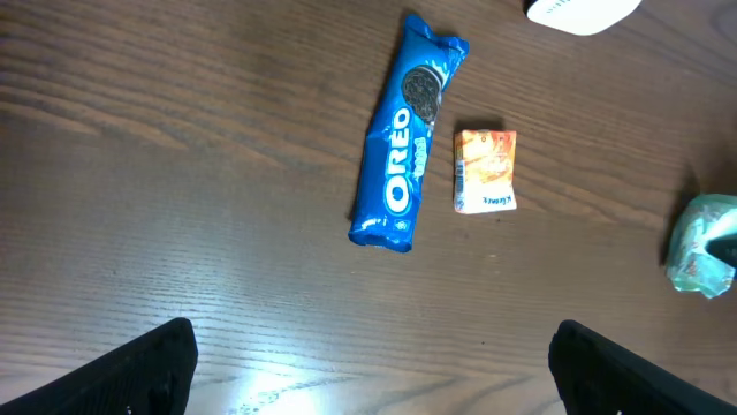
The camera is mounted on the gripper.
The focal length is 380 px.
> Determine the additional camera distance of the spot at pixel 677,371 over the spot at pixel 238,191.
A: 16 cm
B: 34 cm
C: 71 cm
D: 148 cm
A
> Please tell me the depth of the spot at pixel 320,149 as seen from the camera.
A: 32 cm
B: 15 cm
A
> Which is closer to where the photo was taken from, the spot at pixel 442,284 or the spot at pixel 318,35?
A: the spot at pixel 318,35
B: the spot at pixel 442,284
A
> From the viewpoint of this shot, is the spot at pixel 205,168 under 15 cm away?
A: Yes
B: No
B
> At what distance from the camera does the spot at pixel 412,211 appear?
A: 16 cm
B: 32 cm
B
